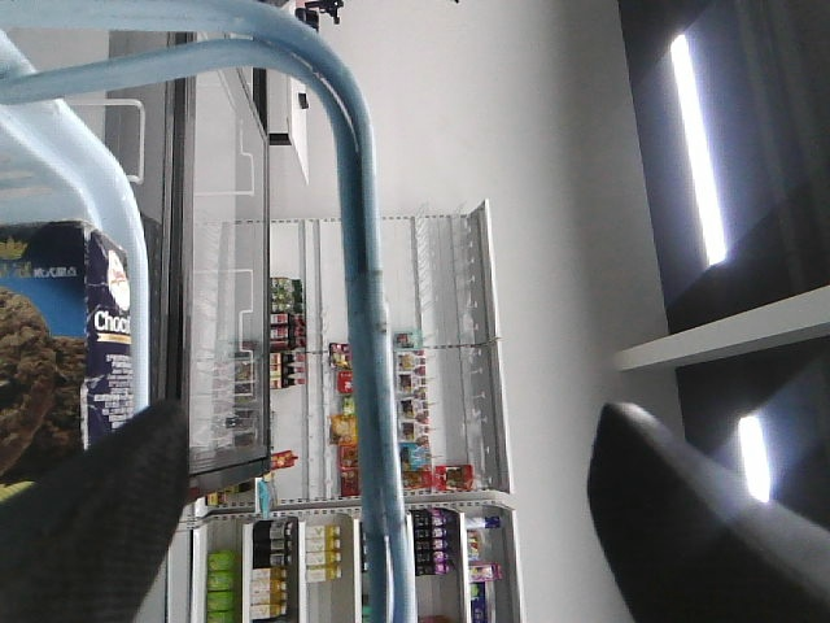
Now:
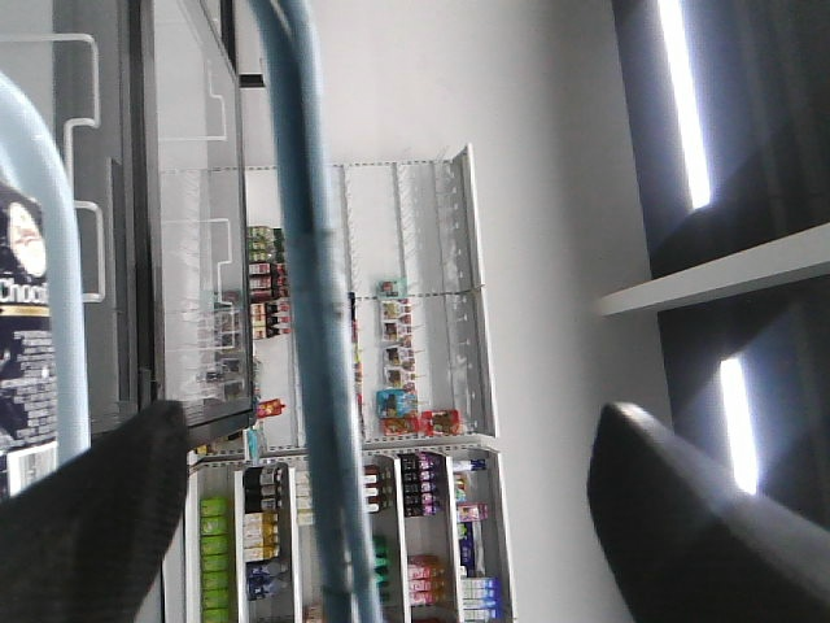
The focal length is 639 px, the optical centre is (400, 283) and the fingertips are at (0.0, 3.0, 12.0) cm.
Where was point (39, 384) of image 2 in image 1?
[121, 400]
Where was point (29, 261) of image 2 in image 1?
[119, 298]
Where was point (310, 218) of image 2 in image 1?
[364, 261]
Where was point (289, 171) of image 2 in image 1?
[349, 222]
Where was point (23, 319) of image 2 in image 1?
[113, 345]
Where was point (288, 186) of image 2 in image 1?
[348, 234]
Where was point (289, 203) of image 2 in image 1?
[348, 247]
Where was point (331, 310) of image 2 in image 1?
[378, 328]
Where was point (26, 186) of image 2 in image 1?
[113, 236]
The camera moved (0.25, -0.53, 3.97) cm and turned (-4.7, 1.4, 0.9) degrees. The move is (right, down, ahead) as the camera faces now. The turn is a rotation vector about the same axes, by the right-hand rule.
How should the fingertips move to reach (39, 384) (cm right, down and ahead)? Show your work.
Same point in image 1: (121, 400)
Lens distortion: small
Without the rotation = (121, 400) rotated by (4.7, -1.4, -0.9) degrees = (107, 352)
Disparity in x = 107 - 39 = 68 px
Pixels from centre = 107 - 400 = -293 px
Depth = (focal length · move right - pixels from centre · move ahead) / disparity = (639 · 0.25 - (-293) · 3.97) / 68 = (159.75 - (-1163.21)) / 68 = 1322.96 / 68 = 19.5 cm
Right of the camera ≈ -10.9 cm
Down from the camera ≈ 3.0 cm
Offset = (right, down, depth) - fingertips = (-10.9, 3.0, 19.5) - (0.0, 3.0, 12.0) = (-10.9, 0.0, 7.5) cm
Between the fingers? no
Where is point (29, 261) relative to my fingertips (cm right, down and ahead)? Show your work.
Same point in image 1: (119, 298)
Lens distortion: small
Without the rotation = (119, 298) rotated by (4.7, -1.4, -0.9) degrees = (100, 250)
Disparity in x = 100 - 29 = 71 px
Pixels from centre = 100 - 400 = -300 px
Depth = (focal length · move right - pixels from centre · move ahead) / disparity = (639 · 0.25 - (-300) · 3.97) / 71 = (159.75 - (-1191)) / 71 = 1350.75 / 71 = 19.0 cm
Right of the camera = (x - centre x) · depth / focal length = (29 - 400) · 19.0 / 639 = -11.0 cm
Down from the camera = (y - centre y) · depth / focal length = (261 - 283) · 19.0 / 639 = -0.7 cm
Offset = (right, down, depth) - fingertips = (-11.0, -0.7, 19.0) - (0.0, 3.0, 12.0) = (-11.0, -3.7, 7.0) cm
Between the fingers? no
